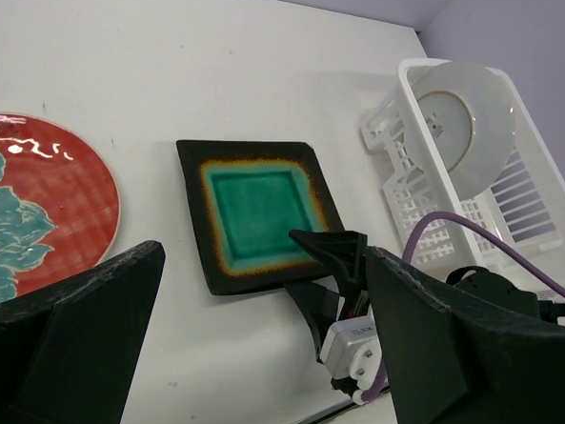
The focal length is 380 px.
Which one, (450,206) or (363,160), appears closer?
(450,206)

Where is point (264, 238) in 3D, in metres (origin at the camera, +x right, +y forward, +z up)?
(-0.023, 0.485, -0.034)

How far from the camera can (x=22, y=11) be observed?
1.556 ft

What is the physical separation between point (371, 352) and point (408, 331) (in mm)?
219

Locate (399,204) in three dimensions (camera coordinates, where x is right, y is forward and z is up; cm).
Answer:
(19.0, 61.0, 1.2)

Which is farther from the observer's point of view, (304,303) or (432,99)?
(432,99)

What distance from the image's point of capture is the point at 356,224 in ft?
1.94

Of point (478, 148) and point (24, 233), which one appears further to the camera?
point (478, 148)

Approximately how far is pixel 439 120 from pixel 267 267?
13.47 inches

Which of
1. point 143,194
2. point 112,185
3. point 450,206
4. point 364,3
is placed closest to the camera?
point 112,185

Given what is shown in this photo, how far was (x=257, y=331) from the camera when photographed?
1.504 ft

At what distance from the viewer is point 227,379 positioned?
42.2cm

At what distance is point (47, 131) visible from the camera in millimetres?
408

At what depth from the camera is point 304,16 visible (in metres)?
0.73

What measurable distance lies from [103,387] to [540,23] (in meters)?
0.92

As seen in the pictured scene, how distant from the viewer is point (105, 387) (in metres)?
0.10

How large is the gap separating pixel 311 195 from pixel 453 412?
467 mm

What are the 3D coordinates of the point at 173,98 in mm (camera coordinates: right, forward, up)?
(-154, 527, 161)

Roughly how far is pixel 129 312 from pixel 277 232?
383 mm

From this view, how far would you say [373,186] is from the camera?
63.8 centimetres

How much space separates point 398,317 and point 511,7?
35.36 inches

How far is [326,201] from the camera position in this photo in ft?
1.78

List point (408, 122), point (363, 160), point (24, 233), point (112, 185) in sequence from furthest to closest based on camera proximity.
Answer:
point (363, 160) > point (408, 122) > point (112, 185) > point (24, 233)
